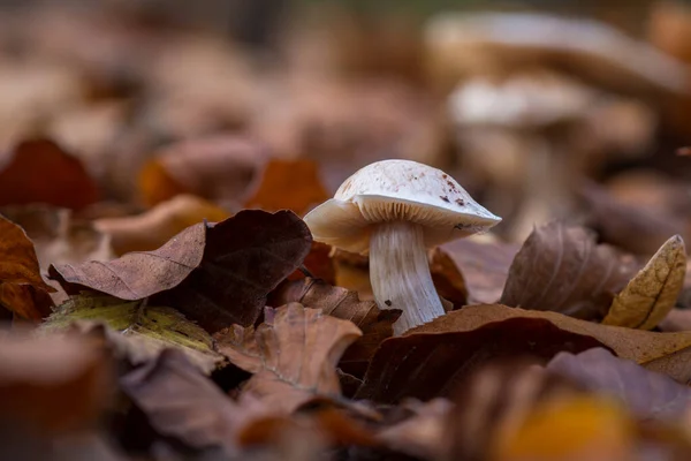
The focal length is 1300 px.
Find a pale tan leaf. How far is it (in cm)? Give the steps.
Location: (290, 354)
Endpoints: (230, 361), (361, 334)
Span in the image = √((361 - 230)² + (361 - 334)²) = 134 px
Actual span ≈ 3.0 cm
Distance = focal length · actual span / span in the image = 1300 · 3.0 / 134 = 29.1 cm
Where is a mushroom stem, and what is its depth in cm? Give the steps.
Location: (403, 274)
Endpoints: (388, 223), (417, 325)
Span in the image = √((417 - 388)² + (325 - 223)²) = 106 px
Actual span ≈ 2.8 cm
Distance = focal length · actual span / span in the image = 1300 · 2.8 / 106 = 34.3 cm
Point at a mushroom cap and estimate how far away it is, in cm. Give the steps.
Location: (399, 204)
Endpoints: (304, 218), (500, 218)
Span in the image = 500 - 304 = 196 px
Actual span ≈ 4.8 cm
Distance = focal length · actual span / span in the image = 1300 · 4.8 / 196 = 31.8 cm
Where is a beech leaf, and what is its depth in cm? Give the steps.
Location: (205, 267)
Endpoints: (67, 291), (309, 249)
Span in the image = √((309 - 67)² + (291 - 249)²) = 246 px
Actual span ≈ 6.2 cm
Distance = focal length · actual span / span in the image = 1300 · 6.2 / 246 = 32.8 cm
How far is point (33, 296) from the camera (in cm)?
33.2
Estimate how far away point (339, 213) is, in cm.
32.6
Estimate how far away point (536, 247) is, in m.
0.376
